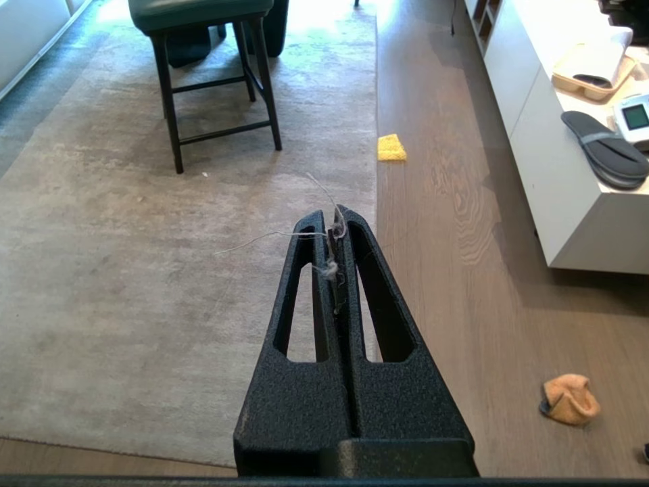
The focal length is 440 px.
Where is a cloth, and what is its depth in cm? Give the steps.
Location: (569, 400)
Endpoints: (541, 413), (592, 391)
Size in pixels = √((592 - 541)² + (413 - 391)²) = 56 px
Physical size ≈ 12.9 cm
Depth = focal length × physical size / size in pixels = 440 × 12.9 / 56 = 101.4 cm
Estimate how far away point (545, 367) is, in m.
1.159
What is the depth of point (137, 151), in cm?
177.9
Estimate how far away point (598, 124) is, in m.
1.102
